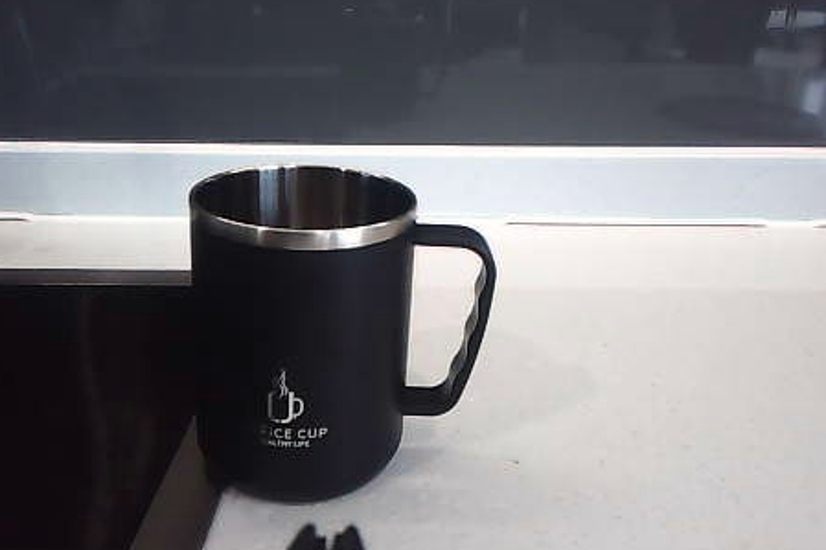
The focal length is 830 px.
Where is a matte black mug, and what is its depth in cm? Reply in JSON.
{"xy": [304, 332], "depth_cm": 28.2}
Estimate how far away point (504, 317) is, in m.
0.473
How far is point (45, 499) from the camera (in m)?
0.336
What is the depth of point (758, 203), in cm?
61.5
